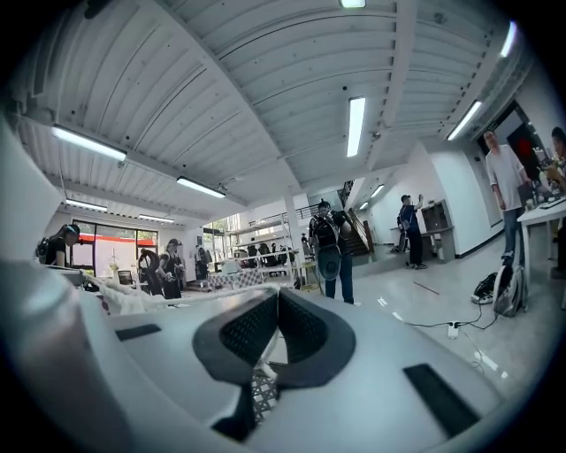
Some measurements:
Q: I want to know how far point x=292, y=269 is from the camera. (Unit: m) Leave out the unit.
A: 3.296
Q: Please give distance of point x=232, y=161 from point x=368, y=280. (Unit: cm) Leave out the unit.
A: 397.5
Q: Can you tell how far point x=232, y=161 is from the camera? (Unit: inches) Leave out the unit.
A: 96.4
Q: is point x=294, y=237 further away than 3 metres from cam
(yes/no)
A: Yes.
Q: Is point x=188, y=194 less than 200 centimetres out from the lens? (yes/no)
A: No.
